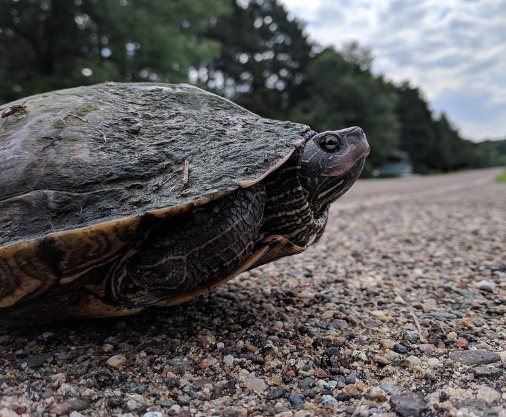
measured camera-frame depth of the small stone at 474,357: 0.18 m
